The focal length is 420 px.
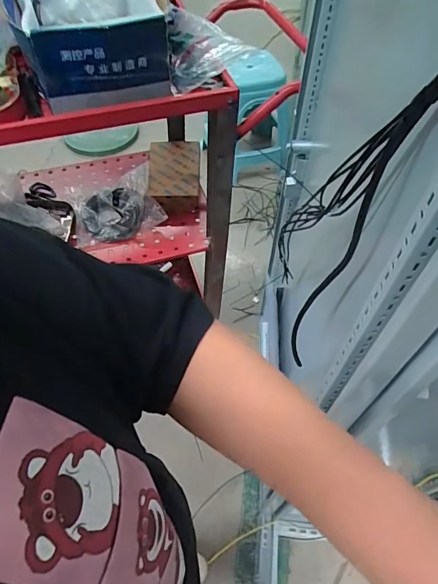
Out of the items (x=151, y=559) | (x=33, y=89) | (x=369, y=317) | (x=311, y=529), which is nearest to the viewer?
(x=151, y=559)

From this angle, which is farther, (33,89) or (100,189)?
(100,189)

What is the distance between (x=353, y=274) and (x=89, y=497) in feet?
1.11

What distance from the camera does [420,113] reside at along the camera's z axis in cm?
28.7

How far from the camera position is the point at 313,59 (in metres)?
0.68

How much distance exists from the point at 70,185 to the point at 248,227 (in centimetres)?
91.4

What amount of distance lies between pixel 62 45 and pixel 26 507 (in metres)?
0.62

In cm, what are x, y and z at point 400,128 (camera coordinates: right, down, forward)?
(13.1, -11.8, 30.1)

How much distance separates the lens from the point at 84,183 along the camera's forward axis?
1035mm

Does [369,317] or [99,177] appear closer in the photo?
[369,317]

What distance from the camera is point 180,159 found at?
1.04 m

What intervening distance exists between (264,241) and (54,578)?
1632 millimetres

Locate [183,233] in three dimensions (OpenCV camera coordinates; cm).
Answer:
(-8.6, -13.9, 99.7)

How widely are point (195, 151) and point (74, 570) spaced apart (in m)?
1.01

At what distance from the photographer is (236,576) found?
3.704 feet

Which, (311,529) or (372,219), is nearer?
(372,219)

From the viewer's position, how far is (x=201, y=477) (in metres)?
1.22

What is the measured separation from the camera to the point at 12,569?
0.15 metres

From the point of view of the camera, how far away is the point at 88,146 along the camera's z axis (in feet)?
6.26

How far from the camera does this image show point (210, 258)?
1.01 m

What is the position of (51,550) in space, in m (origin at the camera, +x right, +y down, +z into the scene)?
(-0.067, 0.103, 0.167)

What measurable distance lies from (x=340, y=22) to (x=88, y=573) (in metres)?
0.70

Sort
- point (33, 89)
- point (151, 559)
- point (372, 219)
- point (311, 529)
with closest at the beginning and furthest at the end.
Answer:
point (151, 559)
point (372, 219)
point (33, 89)
point (311, 529)
